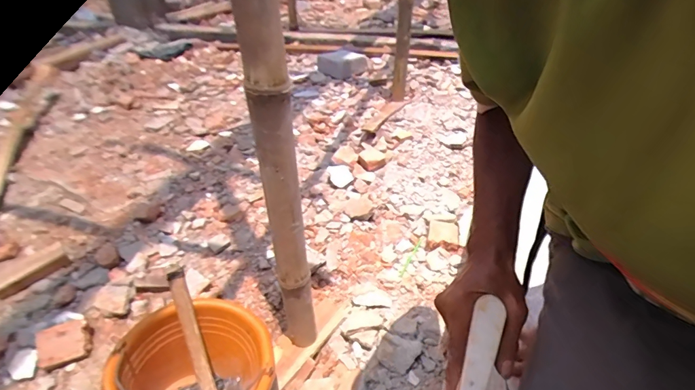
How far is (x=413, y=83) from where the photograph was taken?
6.427 ft

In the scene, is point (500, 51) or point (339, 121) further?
point (339, 121)

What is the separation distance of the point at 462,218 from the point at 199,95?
154.8cm

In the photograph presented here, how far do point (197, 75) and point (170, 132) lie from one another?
742 mm

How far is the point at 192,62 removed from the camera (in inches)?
95.90

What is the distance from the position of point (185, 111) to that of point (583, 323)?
1.864 m

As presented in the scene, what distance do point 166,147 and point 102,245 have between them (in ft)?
1.814

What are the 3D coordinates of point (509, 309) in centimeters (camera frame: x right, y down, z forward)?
(15.0, 10.6, 35.5)

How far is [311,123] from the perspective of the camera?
166.1cm

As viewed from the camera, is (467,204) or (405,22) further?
(405,22)

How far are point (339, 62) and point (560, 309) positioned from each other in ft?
6.395

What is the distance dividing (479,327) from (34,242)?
4.269ft

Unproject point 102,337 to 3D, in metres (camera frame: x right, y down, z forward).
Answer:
(-0.576, 0.335, 0.891)

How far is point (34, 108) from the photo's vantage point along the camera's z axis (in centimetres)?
210.4

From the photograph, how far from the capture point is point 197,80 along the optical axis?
2157 mm

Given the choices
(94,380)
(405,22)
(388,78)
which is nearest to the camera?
(94,380)

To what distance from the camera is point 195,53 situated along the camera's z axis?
8.263ft

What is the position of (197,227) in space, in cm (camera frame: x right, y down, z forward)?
(-45.5, 9.9, 115.7)

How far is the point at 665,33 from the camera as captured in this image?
0.544 feet

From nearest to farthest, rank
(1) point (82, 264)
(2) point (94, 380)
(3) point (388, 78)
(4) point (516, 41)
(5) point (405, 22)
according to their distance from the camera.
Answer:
1. (4) point (516, 41)
2. (2) point (94, 380)
3. (1) point (82, 264)
4. (5) point (405, 22)
5. (3) point (388, 78)

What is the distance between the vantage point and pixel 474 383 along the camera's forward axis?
0.330 metres

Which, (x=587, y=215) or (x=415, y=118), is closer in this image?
(x=587, y=215)

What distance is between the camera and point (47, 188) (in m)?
1.294
